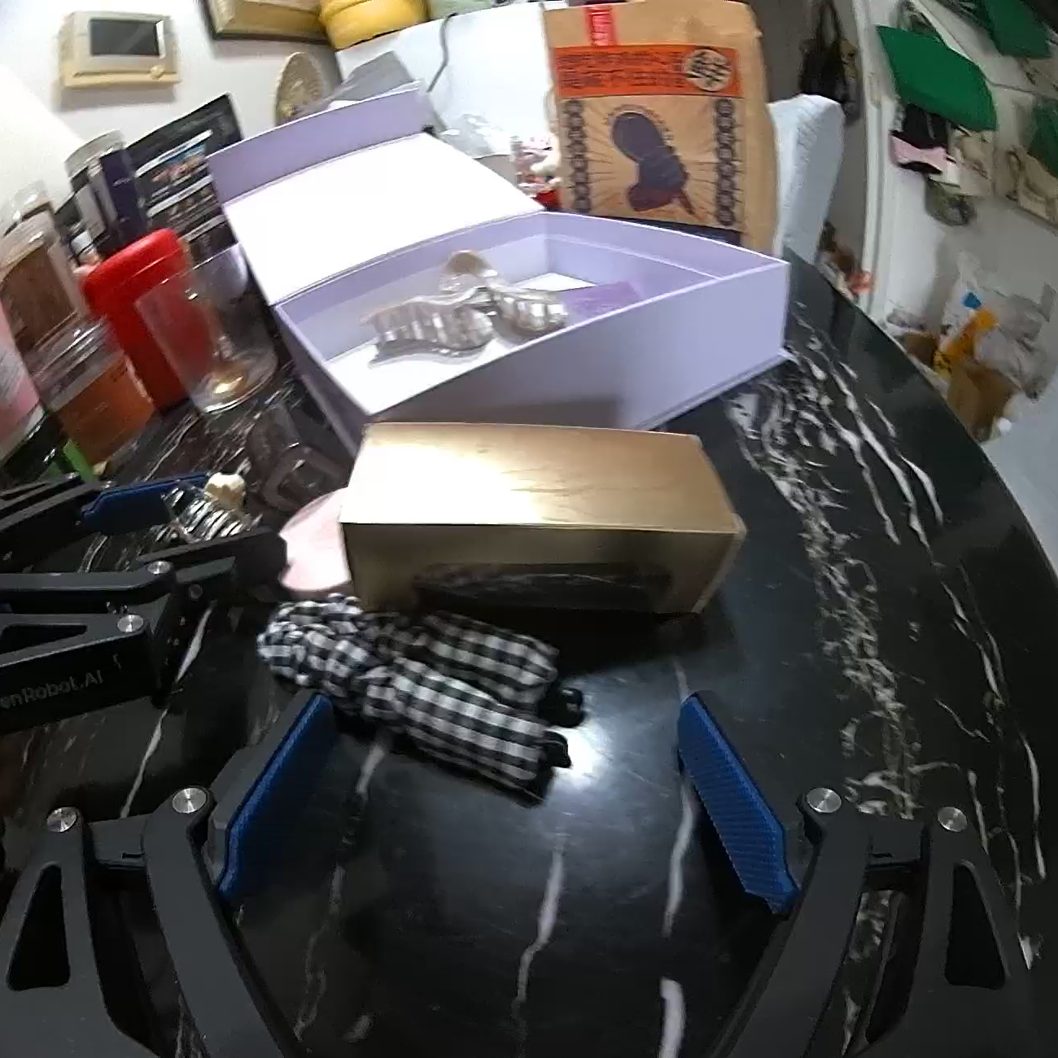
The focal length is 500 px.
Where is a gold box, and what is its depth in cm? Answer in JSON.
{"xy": [505, 516], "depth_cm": 11.6}
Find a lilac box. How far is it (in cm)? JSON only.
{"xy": [677, 317], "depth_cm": 17.9}
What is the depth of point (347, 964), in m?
0.092
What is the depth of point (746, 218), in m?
0.256
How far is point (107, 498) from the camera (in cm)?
14.5
